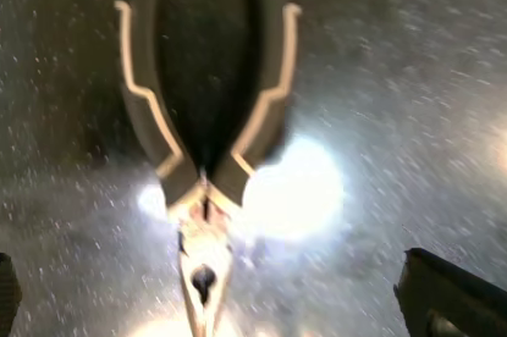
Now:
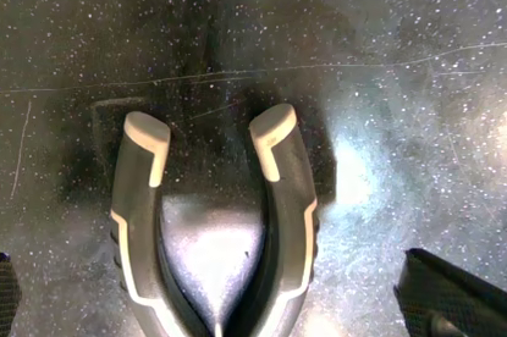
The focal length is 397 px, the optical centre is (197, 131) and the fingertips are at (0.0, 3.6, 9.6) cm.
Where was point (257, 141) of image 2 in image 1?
out of view
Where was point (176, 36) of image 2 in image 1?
out of view
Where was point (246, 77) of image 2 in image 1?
out of view
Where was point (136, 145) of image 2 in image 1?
out of view
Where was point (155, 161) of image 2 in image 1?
out of view
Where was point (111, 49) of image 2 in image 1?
out of view
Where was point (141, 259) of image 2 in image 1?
[140, 49]
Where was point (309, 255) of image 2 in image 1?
[290, 53]
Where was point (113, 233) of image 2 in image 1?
[116, 23]
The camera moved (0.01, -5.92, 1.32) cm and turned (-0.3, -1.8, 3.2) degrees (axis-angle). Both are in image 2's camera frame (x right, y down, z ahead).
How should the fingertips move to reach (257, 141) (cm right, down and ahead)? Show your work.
Same point in image 1: out of view, so can't triangulate
Estimated depth: about 9.9 cm
Right of the camera = (x - centre x) * depth / focal length = (257 - 197) * 9.9 / 397 = 1.5 cm
Down from the camera = (y - centre y) * depth / focal length = (141 - 131) * 9.9 / 397 = 0.2 cm
From the fingertips = (right, down, depth) - fingertips = (1.5, 0.2, 9.9) - (0.0, 3.6, 9.6) = (1.5, -3.4, 0.3) cm
Would the fingertips close on that exact spot? no
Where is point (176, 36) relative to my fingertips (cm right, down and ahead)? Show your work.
Same point in image 1: out of view, so can't triangulate
Estimated depth: about 10.5 cm
Right of the camera = (x - centre x) * depth / focal length = (176 - 197) * 10.5 / 397 = -0.6 cm
Down from the camera = (y - centre y) * depth / focal length = (36 - 131) * 10.5 / 397 = -2.5 cm
From the fingertips = (right, down, depth) - fingertips = (-0.6, -2.5, 10.5) - (0.0, 3.6, 9.6) = (-0.6, -6.1, 0.9) cm
Would the fingertips close on that exact spot? no
